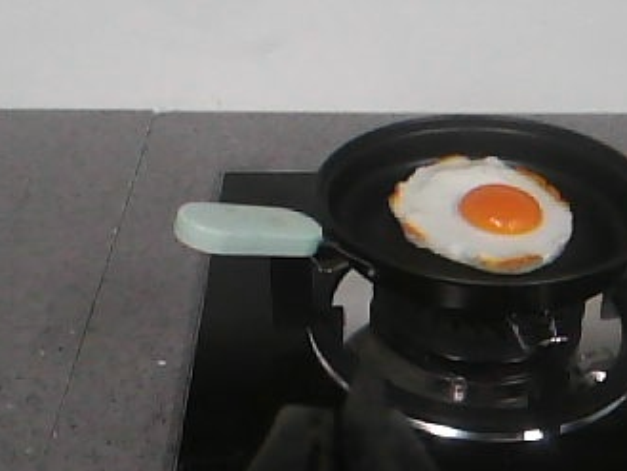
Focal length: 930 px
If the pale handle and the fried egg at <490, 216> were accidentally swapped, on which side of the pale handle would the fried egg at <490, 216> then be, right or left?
Left.
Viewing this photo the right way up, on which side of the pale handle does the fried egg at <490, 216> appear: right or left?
Right.
